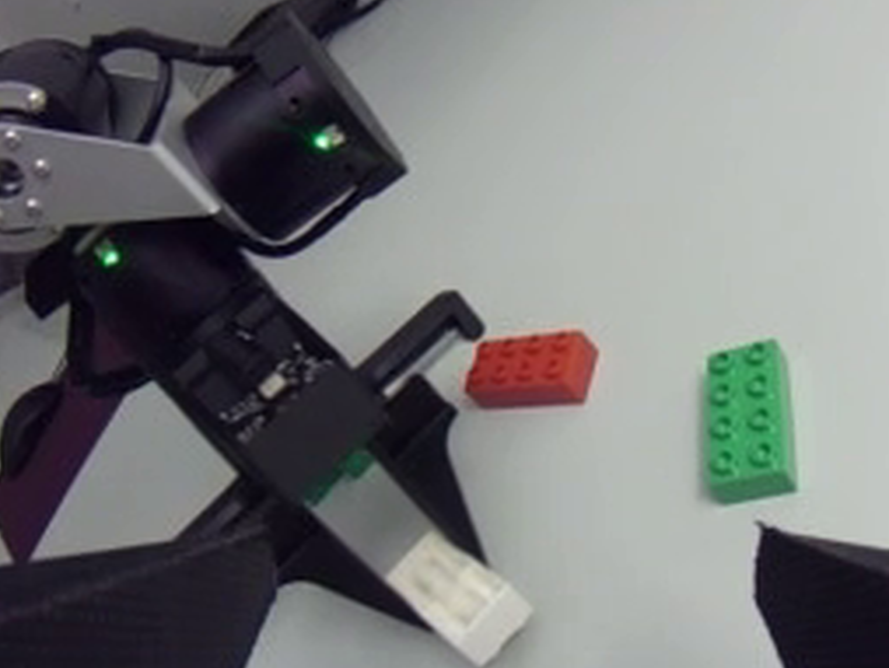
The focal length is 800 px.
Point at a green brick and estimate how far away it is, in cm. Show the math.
Position in the image: (747, 372)
Endpoints: (704, 425), (788, 418)
Span in pixels = sqrt((788 - 704)^2 + (425 - 418)^2) = 84 px
Actual span: about 3.4 cm
Depth = focal length * actual span / span in pixels = 800 * 3.4 / 84 = 32.4 cm
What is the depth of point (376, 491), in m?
0.43
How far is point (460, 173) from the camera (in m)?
0.58
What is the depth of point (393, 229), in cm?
59.0
